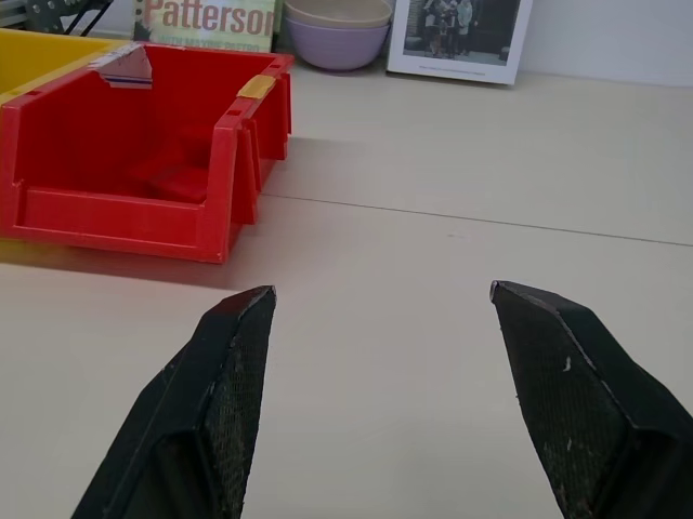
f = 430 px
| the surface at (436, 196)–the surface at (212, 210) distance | 17.7 cm. |
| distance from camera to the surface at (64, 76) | 24.8 cm. |
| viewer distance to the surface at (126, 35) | 61.8 cm. |
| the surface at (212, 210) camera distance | 20.8 cm. |
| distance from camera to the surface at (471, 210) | 30.9 cm. |
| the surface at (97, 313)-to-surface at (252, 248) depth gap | 4.8 cm. |
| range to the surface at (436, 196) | 32.2 cm. |
